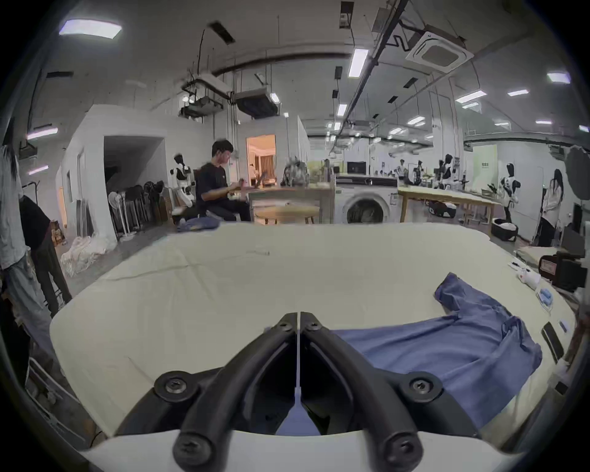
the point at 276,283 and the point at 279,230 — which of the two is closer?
the point at 276,283

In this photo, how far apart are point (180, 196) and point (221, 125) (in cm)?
354.3

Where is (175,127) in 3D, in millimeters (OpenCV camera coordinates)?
(-3493, -3202, 3692)

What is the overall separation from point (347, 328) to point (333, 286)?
0.146 m

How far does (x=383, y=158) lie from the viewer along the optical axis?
6.896 metres

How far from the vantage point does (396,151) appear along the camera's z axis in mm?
6626

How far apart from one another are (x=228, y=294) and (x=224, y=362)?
202mm

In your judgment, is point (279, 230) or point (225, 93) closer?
point (279, 230)

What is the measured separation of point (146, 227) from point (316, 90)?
27.608 feet

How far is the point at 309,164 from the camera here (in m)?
7.308

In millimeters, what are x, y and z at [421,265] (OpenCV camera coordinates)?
(454, 104, 519)

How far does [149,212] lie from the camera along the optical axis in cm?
361.6

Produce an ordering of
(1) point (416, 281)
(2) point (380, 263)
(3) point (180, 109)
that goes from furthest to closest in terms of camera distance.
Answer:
(3) point (180, 109) → (2) point (380, 263) → (1) point (416, 281)

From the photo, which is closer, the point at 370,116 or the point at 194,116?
the point at 194,116

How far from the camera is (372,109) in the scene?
6387 millimetres

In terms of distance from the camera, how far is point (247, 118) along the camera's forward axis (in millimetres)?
5472

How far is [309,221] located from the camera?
1.805 metres

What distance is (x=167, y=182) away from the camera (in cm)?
381.0

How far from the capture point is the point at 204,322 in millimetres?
331

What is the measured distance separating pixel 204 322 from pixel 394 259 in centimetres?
62.8

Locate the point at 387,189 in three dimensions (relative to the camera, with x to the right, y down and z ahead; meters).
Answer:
(0.808, -0.413, 1.365)

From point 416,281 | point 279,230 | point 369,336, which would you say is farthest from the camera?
point 279,230

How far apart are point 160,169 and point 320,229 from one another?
16.631ft
